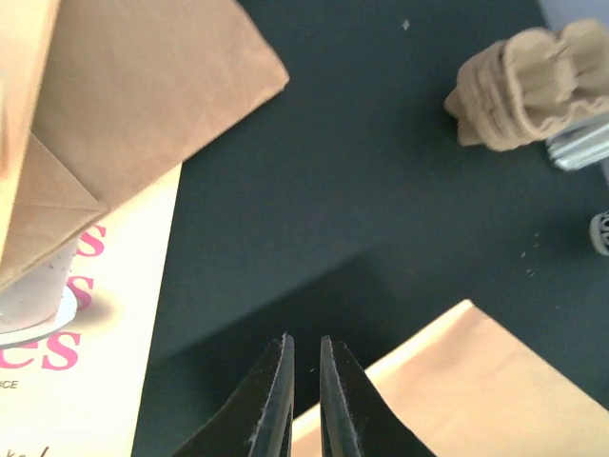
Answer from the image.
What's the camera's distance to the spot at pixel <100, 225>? 0.246 m
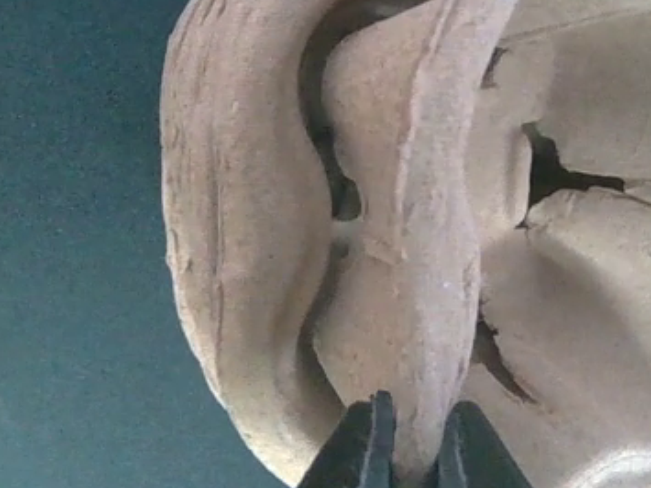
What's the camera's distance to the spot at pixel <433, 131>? 0.081 m
